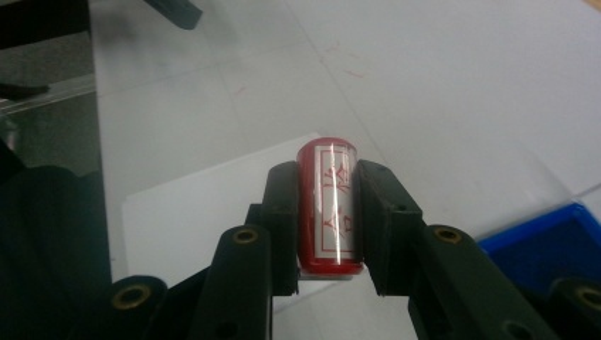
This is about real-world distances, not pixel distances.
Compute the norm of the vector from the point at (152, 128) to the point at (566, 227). 29.6 centimeters
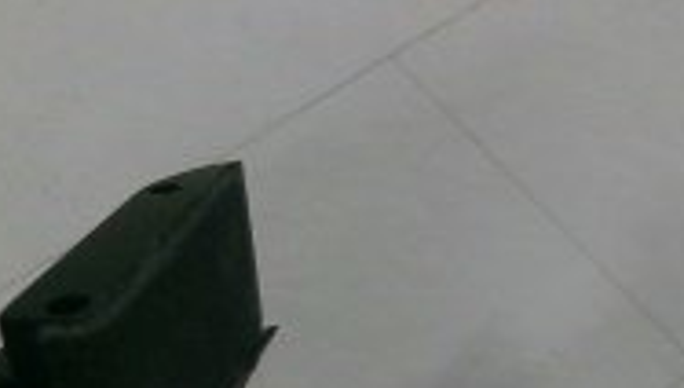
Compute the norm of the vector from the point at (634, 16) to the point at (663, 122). 3.0 centimeters
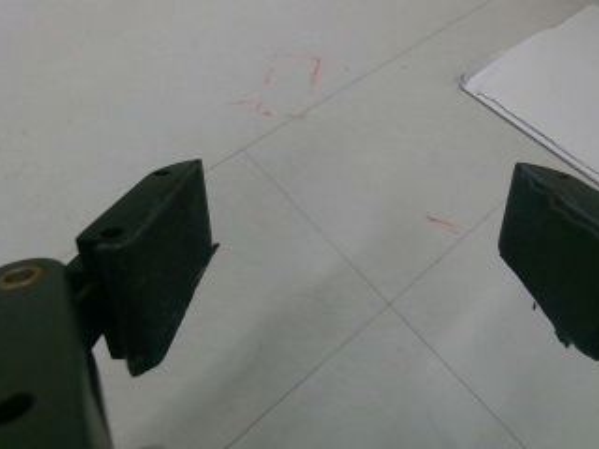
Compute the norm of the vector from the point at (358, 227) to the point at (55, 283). 11.3 centimeters
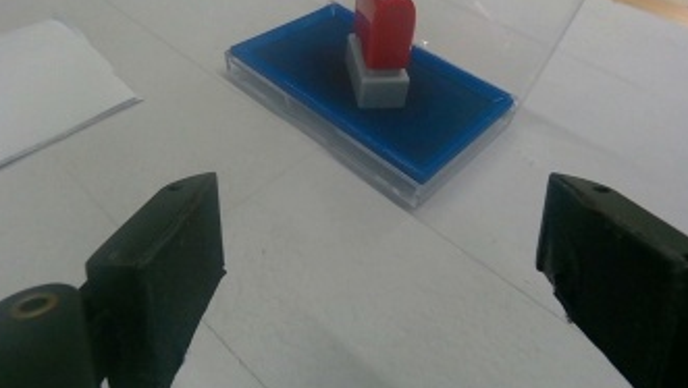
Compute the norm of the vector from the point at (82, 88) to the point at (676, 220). 30.5 centimeters
